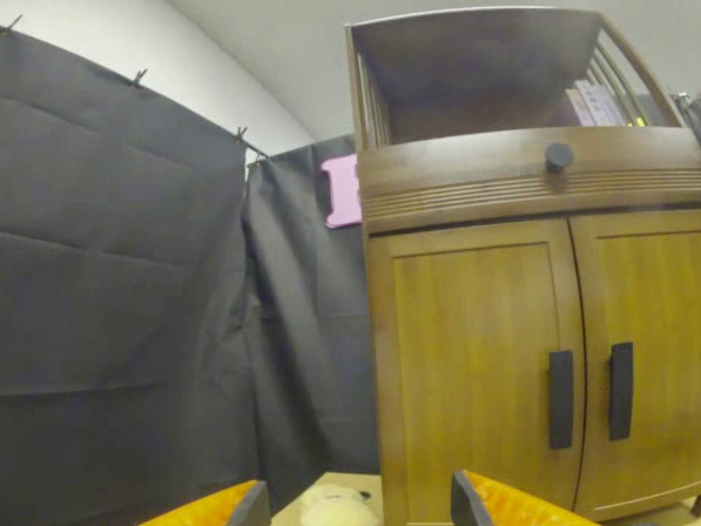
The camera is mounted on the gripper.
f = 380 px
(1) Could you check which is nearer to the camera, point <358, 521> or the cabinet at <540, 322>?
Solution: the cabinet at <540, 322>
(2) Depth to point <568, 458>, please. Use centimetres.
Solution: roughly 39.2 centimetres
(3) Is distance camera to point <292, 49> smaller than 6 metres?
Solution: yes
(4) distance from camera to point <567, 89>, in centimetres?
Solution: roughly 74.0 centimetres
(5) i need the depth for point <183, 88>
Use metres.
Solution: roughly 1.891 metres
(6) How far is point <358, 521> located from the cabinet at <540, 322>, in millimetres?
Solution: roughly 568 millimetres
